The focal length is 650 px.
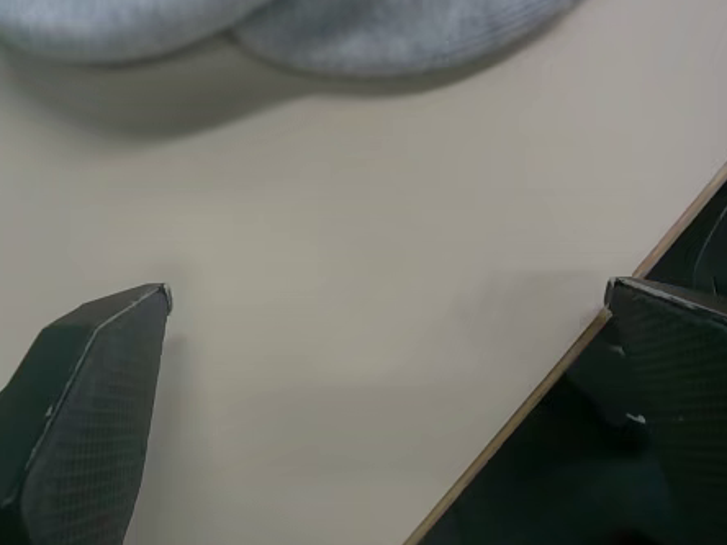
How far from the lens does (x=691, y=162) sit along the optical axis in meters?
0.12

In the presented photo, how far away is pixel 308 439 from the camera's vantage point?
10.7 centimetres

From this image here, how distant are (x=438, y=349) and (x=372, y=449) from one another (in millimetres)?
20

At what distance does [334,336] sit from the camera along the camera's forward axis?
0.11 meters

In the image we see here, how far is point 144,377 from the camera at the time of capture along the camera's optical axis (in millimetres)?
87

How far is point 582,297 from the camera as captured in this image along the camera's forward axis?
0.363ft

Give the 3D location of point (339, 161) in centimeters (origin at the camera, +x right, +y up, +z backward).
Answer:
(-0.5, 2.1, -12.4)

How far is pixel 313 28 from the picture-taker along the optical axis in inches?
4.82

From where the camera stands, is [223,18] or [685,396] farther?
[223,18]

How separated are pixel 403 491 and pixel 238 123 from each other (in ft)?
0.25

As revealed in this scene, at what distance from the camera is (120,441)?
0.07 meters

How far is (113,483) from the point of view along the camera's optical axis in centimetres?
7.3

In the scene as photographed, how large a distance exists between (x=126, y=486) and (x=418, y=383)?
0.163ft

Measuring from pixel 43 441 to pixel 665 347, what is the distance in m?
0.07

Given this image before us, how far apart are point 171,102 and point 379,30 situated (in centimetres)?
4.7

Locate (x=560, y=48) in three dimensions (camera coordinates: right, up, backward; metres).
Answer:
(0.037, 0.042, -0.122)

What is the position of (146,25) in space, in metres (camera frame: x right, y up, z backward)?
(-0.042, 0.047, -0.119)

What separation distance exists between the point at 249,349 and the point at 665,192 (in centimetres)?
7.8

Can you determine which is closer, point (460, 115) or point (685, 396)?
point (685, 396)

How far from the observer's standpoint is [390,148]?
12.3 cm
